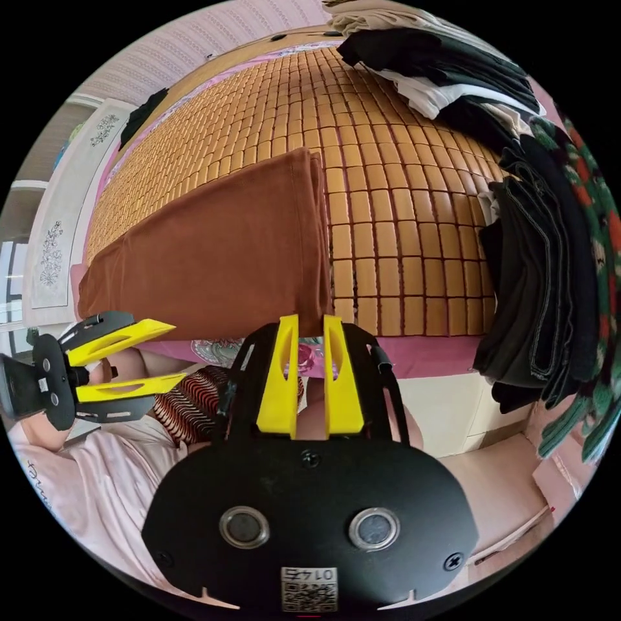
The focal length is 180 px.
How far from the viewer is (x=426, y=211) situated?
146 mm

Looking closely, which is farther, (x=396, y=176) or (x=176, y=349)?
(x=176, y=349)

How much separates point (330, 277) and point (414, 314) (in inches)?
3.52

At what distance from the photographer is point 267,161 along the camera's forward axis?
15.2cm

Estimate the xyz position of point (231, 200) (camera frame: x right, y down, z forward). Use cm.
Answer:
(-9.5, -13.8, 17.6)

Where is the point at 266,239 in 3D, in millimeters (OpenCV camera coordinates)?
(-48, -80, 173)

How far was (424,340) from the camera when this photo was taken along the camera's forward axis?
0.159 meters

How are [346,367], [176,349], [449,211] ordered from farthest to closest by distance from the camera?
1. [176,349]
2. [449,211]
3. [346,367]

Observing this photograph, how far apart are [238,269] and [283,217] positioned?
0.073 metres

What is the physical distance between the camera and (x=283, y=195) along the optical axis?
0.160 metres

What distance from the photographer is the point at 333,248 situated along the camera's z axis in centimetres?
17.4

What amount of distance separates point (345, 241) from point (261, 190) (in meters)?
0.108

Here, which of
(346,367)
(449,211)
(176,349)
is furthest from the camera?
(176,349)

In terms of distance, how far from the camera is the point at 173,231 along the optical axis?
0.204 meters

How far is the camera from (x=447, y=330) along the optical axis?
150 mm

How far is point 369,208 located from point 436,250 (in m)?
0.079

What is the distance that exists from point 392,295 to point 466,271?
0.086 m

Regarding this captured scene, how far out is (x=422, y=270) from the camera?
15.3 centimetres

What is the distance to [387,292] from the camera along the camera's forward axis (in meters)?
0.163

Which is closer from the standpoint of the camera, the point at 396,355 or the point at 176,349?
the point at 396,355

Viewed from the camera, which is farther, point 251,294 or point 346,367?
point 251,294

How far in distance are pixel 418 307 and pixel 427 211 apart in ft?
0.328

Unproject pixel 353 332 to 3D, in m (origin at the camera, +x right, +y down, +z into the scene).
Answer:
(0.023, 0.008, 0.101)
